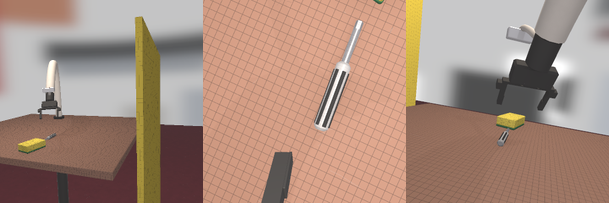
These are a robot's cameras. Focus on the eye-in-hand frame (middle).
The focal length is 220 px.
Judging from the image, how far is the screwdriver @ (336, 83) from the spot at (331, 123)? Round it.
Answer: 0.05 meters
Is the screwdriver @ (336, 83) nearer than 0.1 meters to the camera or not? (yes/no)
Answer: no
What is the depth value of the spot at (225, 43)? Round it.
Answer: 0.26 meters
From where this photo was taken, how far away is the spot at (238, 137)? Round it.
Answer: 0.26 meters
Where along the depth axis is the spot at (336, 48), counting from the camera? Round it.
Answer: 0.24 meters
I'd like the distance from the camera to the spot at (375, 149). Round it.
Answer: 0.24 meters
What's the as-the-crow-flies distance from the spot at (375, 149) to the spot at (289, 92)? Round it.
Answer: 0.12 meters
How far is the spot at (331, 123) from me, looking through this camera? Round it.
Answer: 0.24 meters
